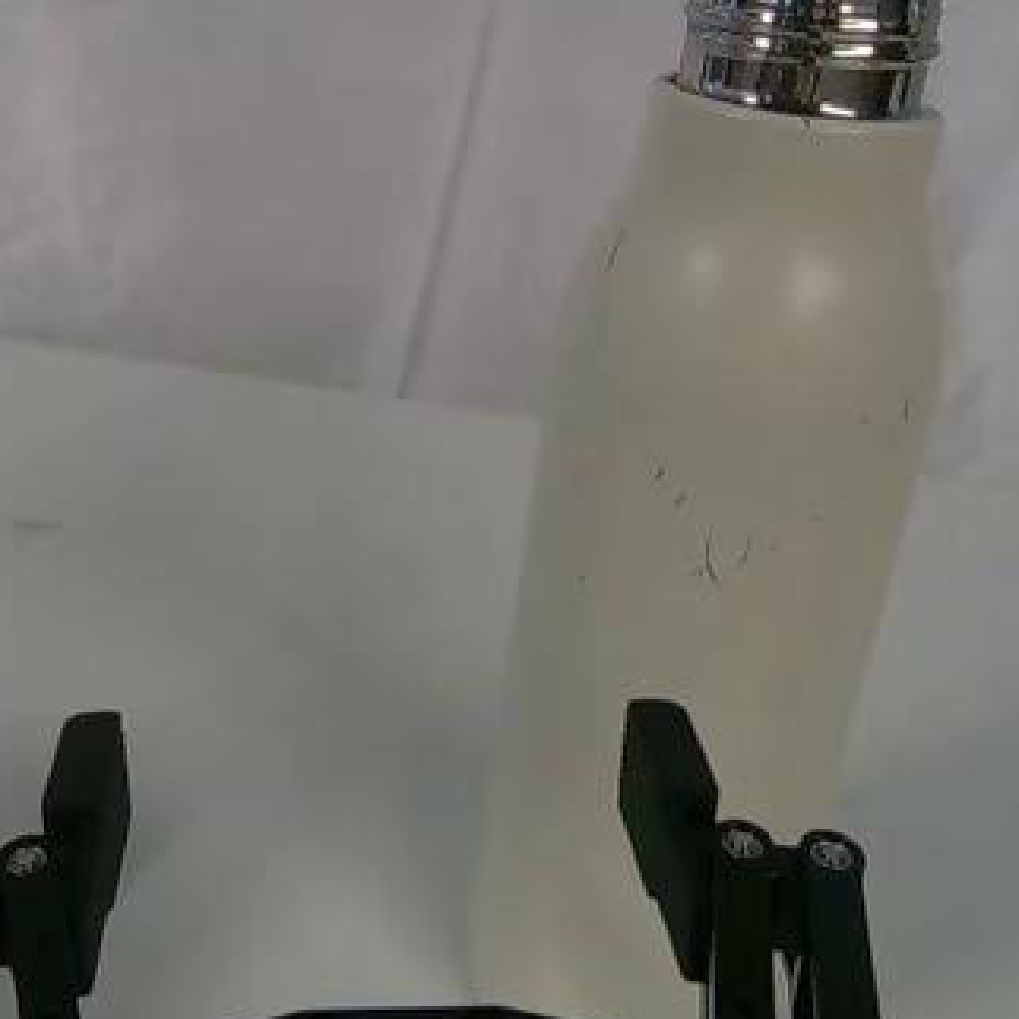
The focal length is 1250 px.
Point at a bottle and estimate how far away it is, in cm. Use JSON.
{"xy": [742, 403], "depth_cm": 19.7}
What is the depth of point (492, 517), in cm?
48.7
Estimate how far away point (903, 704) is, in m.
0.393
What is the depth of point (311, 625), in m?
0.411
